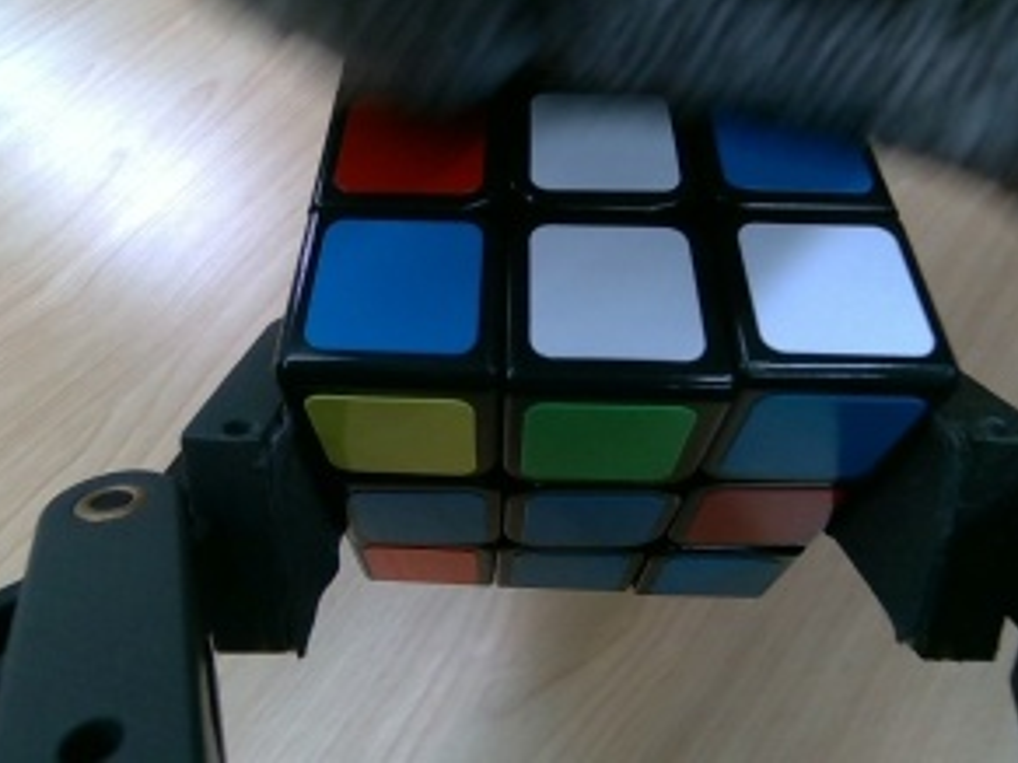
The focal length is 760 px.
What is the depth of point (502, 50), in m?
0.085
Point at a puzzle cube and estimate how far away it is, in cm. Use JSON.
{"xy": [613, 299], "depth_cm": 7.3}
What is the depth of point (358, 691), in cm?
15.3
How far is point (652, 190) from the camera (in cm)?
8.0
